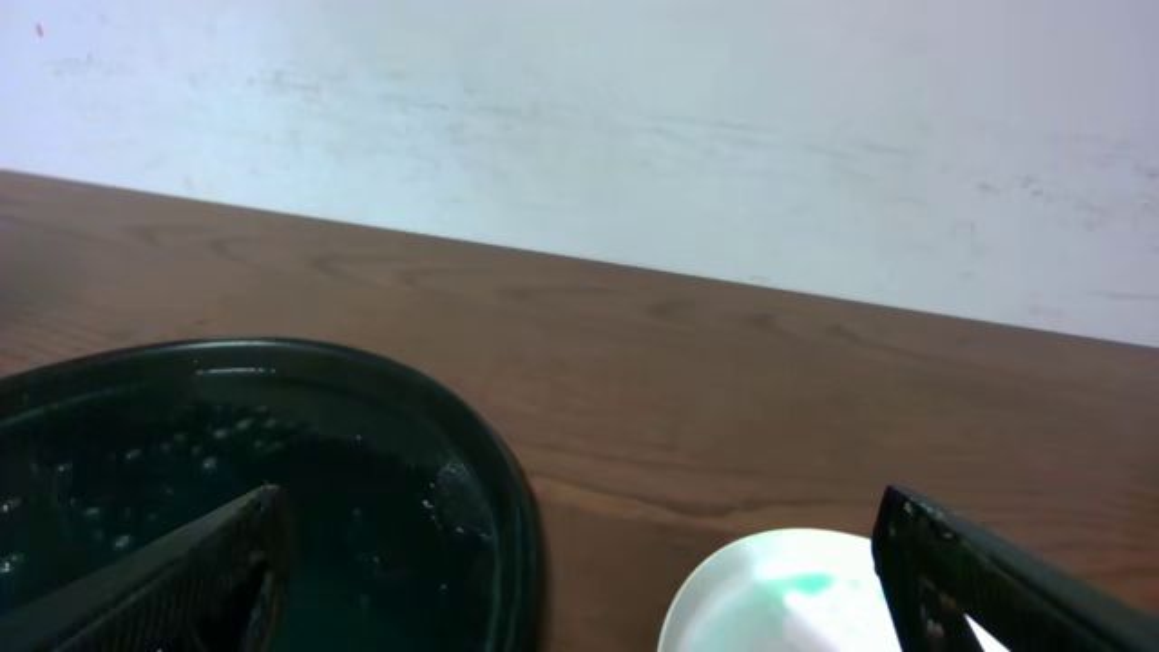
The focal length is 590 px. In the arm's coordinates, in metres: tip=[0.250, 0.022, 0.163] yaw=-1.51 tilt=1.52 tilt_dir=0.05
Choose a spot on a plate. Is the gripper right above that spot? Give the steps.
Plate: pixel (790, 602)
Spot straight below the gripper: below the image
Gap right in the image ≈ 0.110 m
Gap up in the image ≈ 0.116 m
Image right, in the arm's axes = (cos(yaw), sin(yaw)) = (cos(-1.51), sin(-1.51)) = (0.061, -0.998)
Image up, in the arm's axes = (-sin(yaw), cos(yaw)) = (0.998, 0.061)
Move = gap right × image right + gap up × image up = 0.110 × (0.061, -0.998) + 0.116 × (0.998, 0.061) = (0.122, -0.103) m
Target = tip + move = (0.250, 0.022) + (0.122, -0.103) = (0.372, -0.081) m
Distance to move = √(0.122² + (-0.103)²) = 0.160 m
Lined up (within 0.02 m)? 0.160 ≥ 0.02, so no
